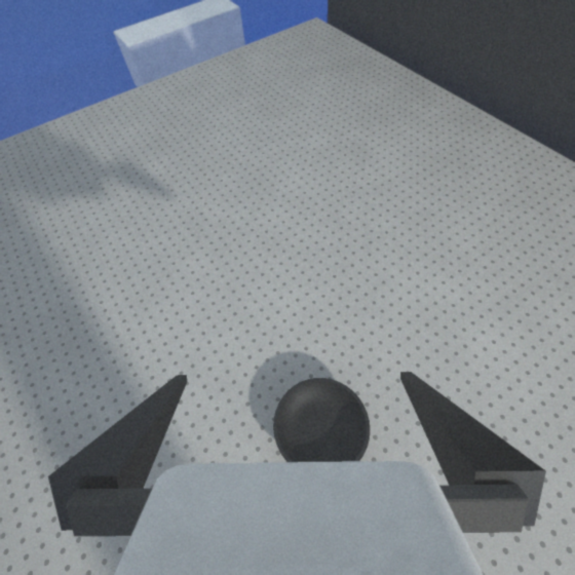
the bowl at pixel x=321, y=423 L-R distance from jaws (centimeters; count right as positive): +2.7
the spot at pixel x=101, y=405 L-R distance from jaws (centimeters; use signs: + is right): -18.0
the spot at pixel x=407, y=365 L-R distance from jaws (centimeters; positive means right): +11.0
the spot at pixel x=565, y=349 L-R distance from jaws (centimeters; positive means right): +26.0
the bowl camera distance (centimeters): 32.2
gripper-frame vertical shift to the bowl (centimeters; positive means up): -11.1
